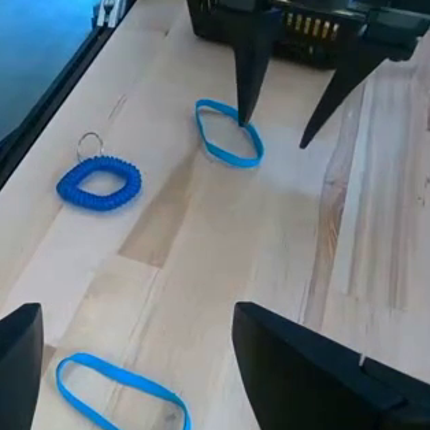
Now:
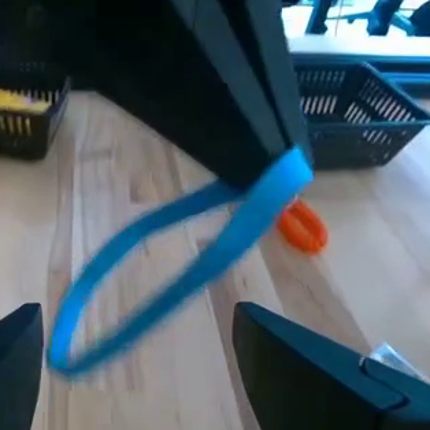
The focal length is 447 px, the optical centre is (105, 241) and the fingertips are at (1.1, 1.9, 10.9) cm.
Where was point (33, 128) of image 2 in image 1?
[340, 32]
